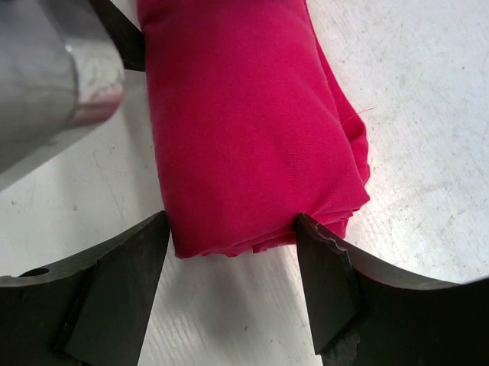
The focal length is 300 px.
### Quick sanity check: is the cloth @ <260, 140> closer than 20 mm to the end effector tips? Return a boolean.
false

